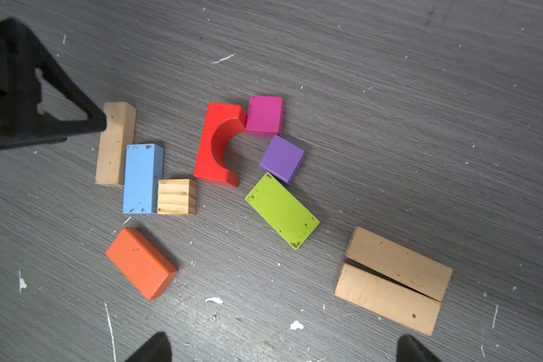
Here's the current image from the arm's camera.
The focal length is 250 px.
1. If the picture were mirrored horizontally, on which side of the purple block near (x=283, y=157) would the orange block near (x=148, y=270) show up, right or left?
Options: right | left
right
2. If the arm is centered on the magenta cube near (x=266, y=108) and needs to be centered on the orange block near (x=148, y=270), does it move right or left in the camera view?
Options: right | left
left
